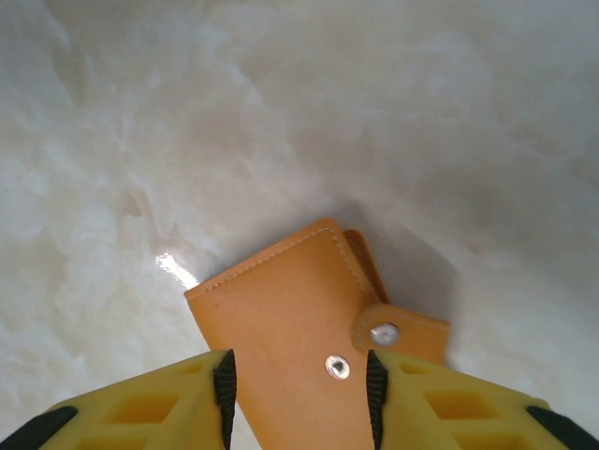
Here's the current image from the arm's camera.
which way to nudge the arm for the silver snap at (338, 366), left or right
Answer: right
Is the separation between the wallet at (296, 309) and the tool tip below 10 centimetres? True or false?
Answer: True
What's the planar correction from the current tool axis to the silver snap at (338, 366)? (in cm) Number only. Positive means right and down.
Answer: [1.4, 3.5]
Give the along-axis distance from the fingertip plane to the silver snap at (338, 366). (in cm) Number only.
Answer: 3.4
